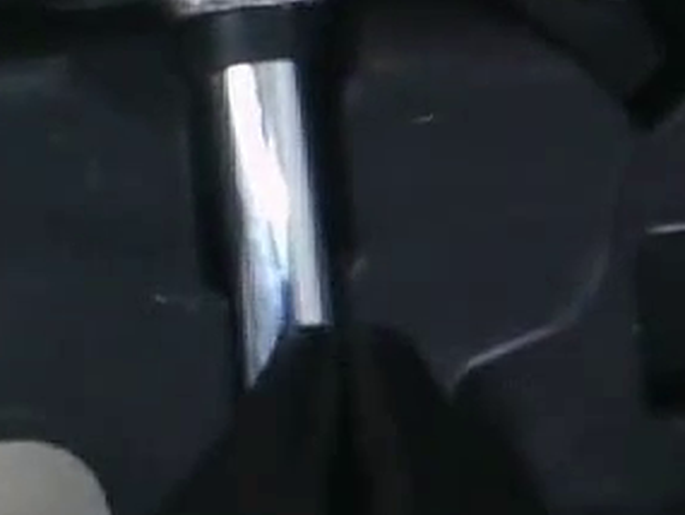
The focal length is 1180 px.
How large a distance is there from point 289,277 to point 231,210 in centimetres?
1.1

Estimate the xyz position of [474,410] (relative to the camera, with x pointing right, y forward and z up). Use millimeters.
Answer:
(18, 169, -21)

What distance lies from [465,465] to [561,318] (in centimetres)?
7.0

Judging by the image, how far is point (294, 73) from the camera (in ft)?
0.48

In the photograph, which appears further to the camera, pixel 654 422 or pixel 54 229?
pixel 654 422

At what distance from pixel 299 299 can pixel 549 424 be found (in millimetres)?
43

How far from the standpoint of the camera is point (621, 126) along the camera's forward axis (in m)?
0.15

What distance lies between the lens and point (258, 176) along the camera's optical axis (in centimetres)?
14.9

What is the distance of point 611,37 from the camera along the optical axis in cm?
16.3

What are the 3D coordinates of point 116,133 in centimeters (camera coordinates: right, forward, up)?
(-2.7, 14.3, 1.5)

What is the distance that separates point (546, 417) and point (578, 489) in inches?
0.48

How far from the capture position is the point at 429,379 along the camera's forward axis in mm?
107

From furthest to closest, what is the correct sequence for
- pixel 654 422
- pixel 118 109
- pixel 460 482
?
pixel 654 422
pixel 118 109
pixel 460 482

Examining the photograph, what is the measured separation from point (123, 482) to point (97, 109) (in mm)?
48

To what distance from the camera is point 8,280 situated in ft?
0.48

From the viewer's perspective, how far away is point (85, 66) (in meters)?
0.14

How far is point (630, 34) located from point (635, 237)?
0.091ft

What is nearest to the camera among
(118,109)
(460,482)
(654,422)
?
(460,482)

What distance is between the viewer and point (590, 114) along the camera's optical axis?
0.15 m

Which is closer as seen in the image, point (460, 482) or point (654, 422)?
point (460, 482)

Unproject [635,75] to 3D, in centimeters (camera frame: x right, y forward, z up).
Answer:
(4.1, 16.5, 2.5)

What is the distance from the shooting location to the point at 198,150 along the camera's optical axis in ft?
0.48

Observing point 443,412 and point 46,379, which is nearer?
point 443,412
